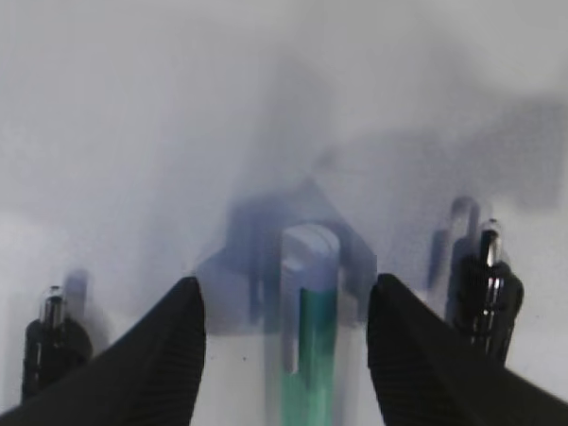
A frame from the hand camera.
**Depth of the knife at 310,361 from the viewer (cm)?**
11.6 centimeters

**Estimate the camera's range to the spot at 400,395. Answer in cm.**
9.6 centimeters

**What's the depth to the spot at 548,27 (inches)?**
3.9 inches

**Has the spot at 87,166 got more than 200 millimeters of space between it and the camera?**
No

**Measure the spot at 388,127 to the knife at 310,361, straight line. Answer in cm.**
6.0 centimeters

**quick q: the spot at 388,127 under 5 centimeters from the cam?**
No

